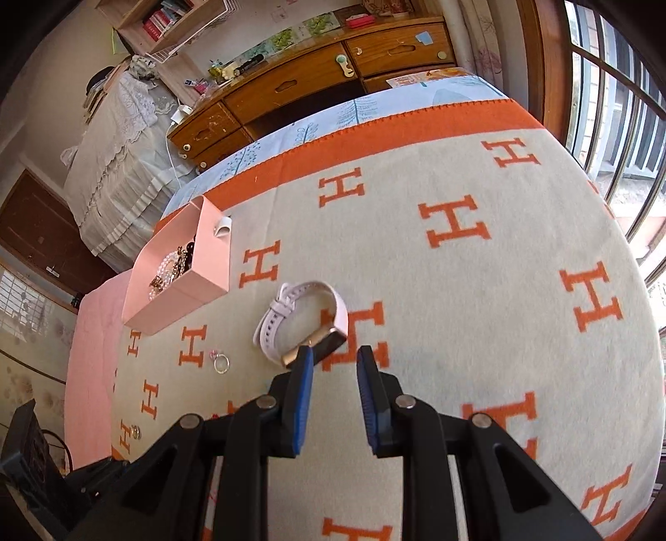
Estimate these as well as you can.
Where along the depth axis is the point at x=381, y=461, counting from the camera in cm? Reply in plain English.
The camera sees the point at x=381, y=461 at a depth of 12.3 cm.
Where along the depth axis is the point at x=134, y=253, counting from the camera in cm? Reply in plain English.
The camera sees the point at x=134, y=253 at a depth of 140.5 cm.
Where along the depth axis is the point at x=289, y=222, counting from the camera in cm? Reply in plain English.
The camera sees the point at x=289, y=222 at a depth of 24.3 cm.
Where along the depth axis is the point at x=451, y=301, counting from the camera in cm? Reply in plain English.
The camera sees the point at x=451, y=301 at a depth of 14.8 cm.
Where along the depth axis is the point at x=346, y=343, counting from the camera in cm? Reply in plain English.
The camera sees the point at x=346, y=343 at a depth of 16.6 cm.
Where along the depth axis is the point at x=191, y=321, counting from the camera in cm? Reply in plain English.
The camera sees the point at x=191, y=321 at a depth of 24.6 cm.
